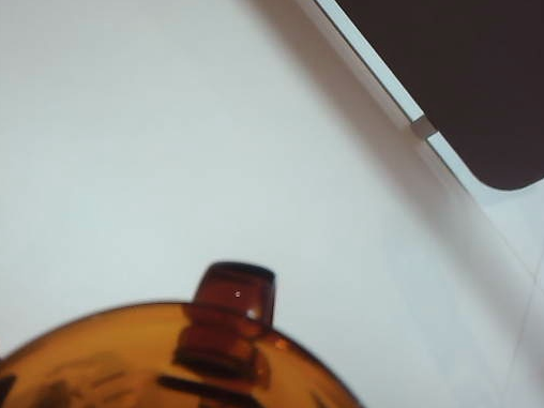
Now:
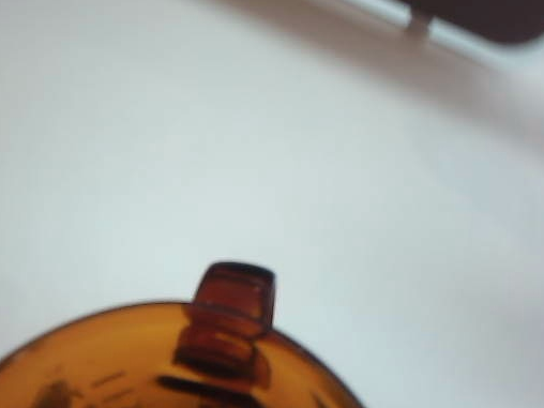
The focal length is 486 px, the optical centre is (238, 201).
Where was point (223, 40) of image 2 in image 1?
[264, 61]
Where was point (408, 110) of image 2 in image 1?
[390, 196]
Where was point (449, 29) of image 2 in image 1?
[444, 143]
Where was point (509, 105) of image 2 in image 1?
[466, 226]
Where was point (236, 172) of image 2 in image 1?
[236, 190]
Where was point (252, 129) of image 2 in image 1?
[262, 156]
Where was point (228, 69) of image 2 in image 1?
[260, 91]
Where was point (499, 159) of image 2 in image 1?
[444, 269]
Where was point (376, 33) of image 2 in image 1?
[388, 115]
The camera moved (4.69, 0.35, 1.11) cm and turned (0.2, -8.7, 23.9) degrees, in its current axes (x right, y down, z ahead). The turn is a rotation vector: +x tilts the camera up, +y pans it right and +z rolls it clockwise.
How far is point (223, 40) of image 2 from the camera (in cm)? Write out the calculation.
Same point in image 1: (264, 61)
Lens distortion: small
Corrected for the turn = (264, 61) rotated by (-0.2, 8.7, -23.9) degrees = (277, 48)
Parallax in x = 277 − 223 = 54 px
Pixels from centre = 277 − 238 = 39 px
Depth = (focal length × move right − pixels from centre × move ahead) / parallax = (486 × 4.69 − 39 × 1.11) / 54 = (2279.34 − 43.29) / 54 = 2236.05 / 54 = 41.4 cm
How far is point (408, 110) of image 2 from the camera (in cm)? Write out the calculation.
Same point in image 1: (390, 196)
Lens distortion: small
Corrected for the turn = (390, 196) rotated by (-0.2, 8.7, -23.9) degrees = (457, 117)
Parallax in x = 457 − 408 = 49 px
Pixels from centre = 457 − 238 = 219 px
Depth = (focal length × move right − pixels from centre × move ahead) / parallax = (486 × 4.69 − 219 × 1.11) / 49 = (2279.34 − 243.09) / 49 = 2036.25 / 49 = 41.6 cm
